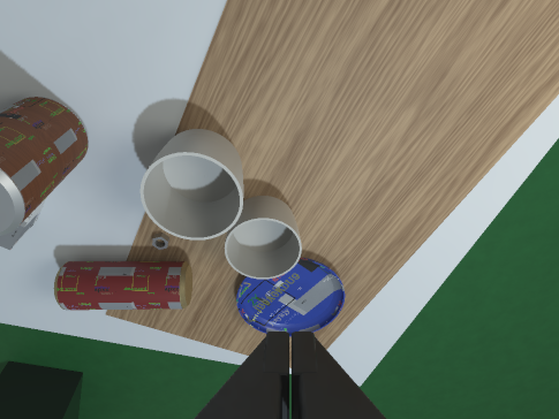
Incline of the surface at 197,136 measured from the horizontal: 86 degrees
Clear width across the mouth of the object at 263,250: 72 millimeters
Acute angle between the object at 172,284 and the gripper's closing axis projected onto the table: 3 degrees
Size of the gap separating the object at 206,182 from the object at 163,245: 53 millimeters
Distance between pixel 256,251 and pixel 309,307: 118 millimeters
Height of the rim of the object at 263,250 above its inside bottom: 41 millimeters
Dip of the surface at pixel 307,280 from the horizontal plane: 0 degrees
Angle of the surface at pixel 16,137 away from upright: 0 degrees
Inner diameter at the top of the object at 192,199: 80 millimeters
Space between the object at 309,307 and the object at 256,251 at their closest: 8 millimeters
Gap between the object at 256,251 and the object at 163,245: 69 millimeters
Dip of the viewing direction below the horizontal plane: 59 degrees
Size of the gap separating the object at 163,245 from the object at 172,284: 13 millimeters
